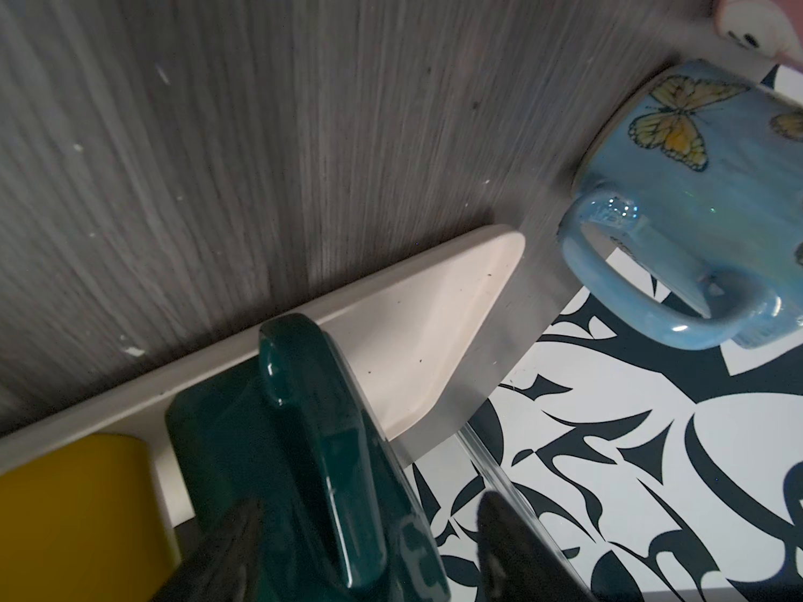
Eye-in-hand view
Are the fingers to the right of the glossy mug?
no

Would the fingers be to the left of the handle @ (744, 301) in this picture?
yes

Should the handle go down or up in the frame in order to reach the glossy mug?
up

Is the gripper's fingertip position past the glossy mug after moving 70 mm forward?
no

